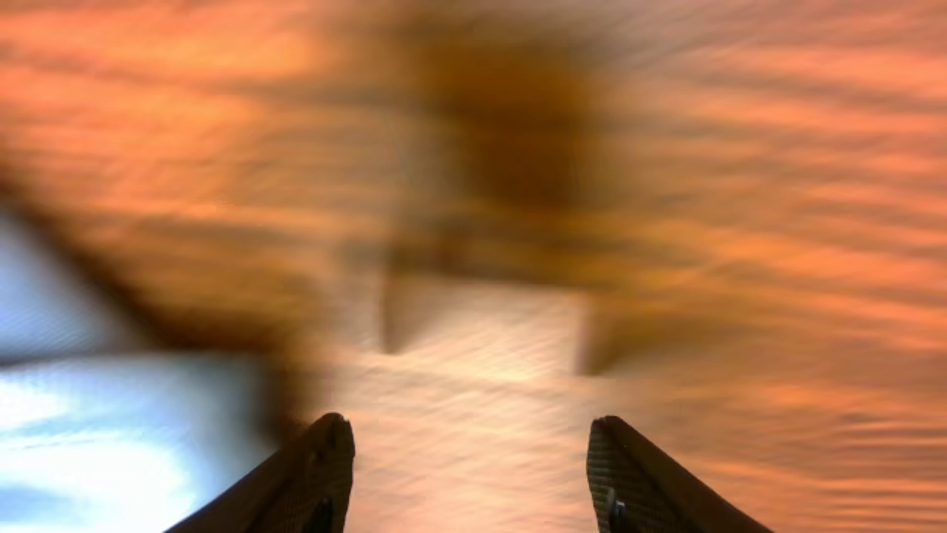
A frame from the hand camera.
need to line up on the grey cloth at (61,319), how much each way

10.0 cm left and 1.1 cm up

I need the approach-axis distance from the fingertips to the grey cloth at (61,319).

Around 2.8 cm

